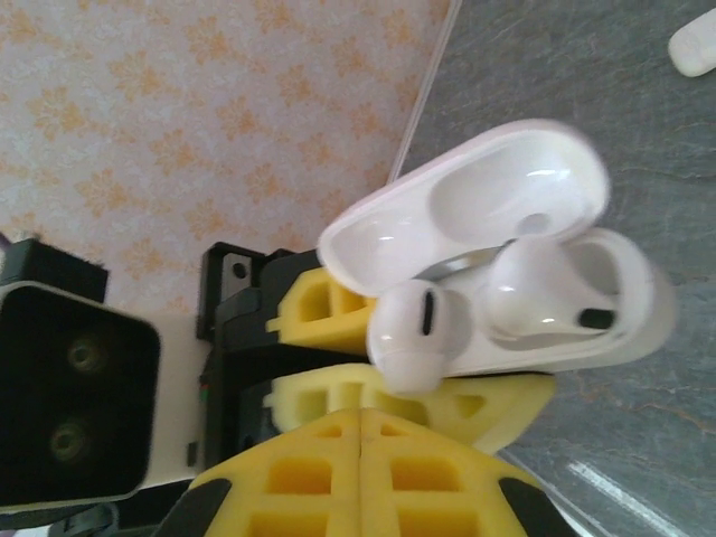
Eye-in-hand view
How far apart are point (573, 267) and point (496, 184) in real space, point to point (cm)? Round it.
2 cm
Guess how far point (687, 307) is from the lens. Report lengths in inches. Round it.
13 in
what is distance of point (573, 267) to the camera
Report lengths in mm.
69 mm
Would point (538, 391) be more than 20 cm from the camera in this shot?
No
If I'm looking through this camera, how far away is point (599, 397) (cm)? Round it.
36 cm
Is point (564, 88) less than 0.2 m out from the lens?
No
